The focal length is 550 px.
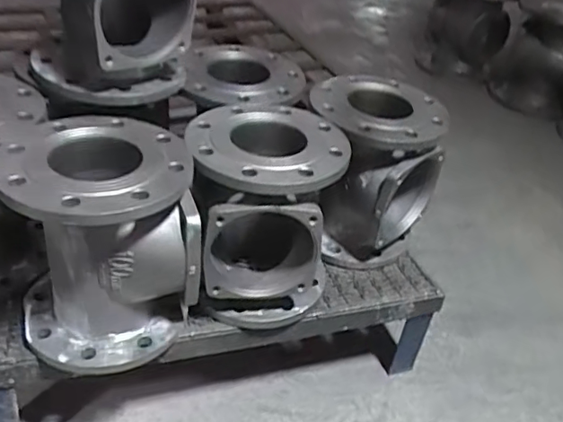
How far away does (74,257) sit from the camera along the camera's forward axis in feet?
2.067

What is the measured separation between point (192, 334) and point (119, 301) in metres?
0.130

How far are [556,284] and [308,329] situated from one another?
71.0cm

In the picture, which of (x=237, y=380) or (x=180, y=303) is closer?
(x=180, y=303)

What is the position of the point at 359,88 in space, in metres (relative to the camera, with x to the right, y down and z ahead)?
(0.125, -0.195, 0.881)

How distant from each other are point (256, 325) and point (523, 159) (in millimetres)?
1157

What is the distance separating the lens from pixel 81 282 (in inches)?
25.63

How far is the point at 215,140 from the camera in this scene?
721 millimetres

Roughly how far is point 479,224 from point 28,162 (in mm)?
1086

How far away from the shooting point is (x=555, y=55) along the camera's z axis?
6.117 feet

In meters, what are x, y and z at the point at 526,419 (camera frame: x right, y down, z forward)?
(0.424, 0.361, 0.952)

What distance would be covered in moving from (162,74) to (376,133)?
319 millimetres

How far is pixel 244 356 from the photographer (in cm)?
95.7

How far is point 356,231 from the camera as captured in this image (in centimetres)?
92.4

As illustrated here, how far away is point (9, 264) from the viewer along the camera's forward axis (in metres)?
0.771

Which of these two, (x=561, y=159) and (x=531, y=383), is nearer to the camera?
(x=531, y=383)

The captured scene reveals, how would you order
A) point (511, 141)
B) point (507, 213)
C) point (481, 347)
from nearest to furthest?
1. point (481, 347)
2. point (507, 213)
3. point (511, 141)

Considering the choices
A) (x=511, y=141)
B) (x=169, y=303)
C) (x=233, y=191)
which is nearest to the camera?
(x=233, y=191)

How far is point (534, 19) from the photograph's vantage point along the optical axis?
6.194 feet

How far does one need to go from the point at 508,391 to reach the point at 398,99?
56.7cm

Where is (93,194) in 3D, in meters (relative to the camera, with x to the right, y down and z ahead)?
(-0.194, -0.017, 0.574)

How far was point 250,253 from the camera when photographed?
2.792 feet
